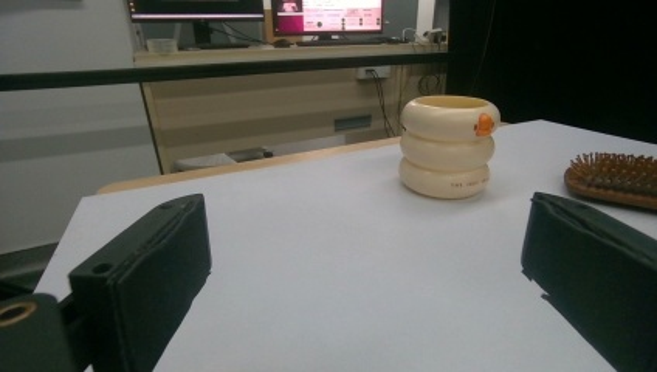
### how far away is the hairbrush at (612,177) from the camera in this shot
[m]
0.355

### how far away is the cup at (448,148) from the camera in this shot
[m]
0.346

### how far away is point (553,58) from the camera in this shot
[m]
1.377

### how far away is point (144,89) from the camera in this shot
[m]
1.276

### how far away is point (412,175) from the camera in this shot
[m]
0.379

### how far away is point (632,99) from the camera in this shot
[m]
1.145

